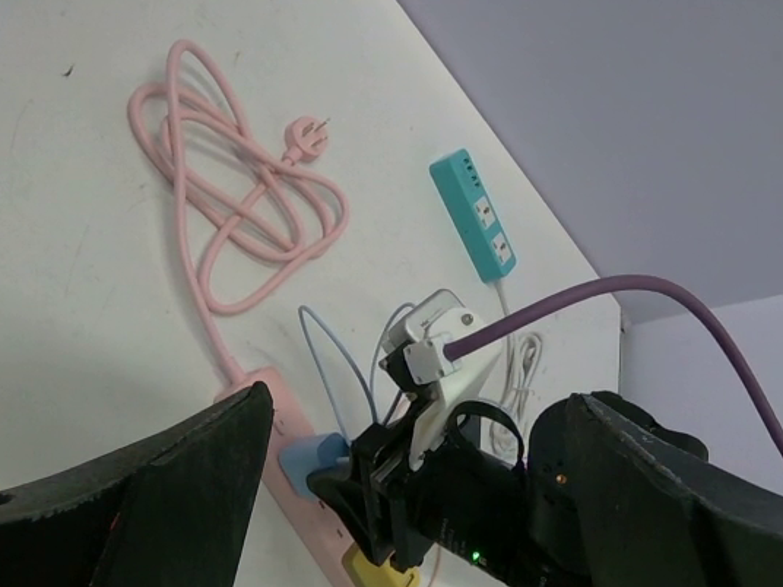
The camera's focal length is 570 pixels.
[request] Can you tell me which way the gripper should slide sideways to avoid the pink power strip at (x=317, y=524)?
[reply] right
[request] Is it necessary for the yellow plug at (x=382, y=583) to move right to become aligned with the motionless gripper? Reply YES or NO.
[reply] YES
